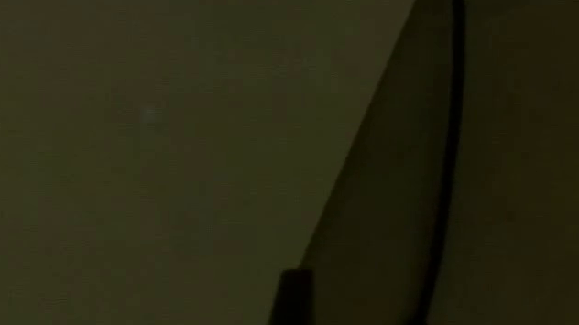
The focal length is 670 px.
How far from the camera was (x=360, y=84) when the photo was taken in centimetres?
20.5

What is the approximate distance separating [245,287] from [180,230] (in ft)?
0.09

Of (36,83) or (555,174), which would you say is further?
(555,174)

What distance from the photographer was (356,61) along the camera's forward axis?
20.5 centimetres

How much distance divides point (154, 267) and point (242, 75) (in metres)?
0.06

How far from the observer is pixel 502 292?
0.724 feet

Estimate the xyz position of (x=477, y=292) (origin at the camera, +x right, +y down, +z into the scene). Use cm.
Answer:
(6.4, 4.4, 22.0)

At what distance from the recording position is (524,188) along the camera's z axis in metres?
0.22

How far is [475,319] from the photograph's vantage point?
220 millimetres

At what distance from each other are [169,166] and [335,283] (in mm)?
63

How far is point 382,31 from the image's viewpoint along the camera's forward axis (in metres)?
0.20

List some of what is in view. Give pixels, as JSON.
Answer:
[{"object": "cable", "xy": [457, 54]}]

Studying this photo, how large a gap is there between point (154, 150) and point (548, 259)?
13.4cm

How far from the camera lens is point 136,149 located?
0.659 feet

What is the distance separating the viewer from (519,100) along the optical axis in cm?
21.6

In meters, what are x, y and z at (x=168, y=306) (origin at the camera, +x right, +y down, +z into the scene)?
(-0.036, 0.043, 0.205)

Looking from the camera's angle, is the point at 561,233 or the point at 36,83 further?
the point at 561,233
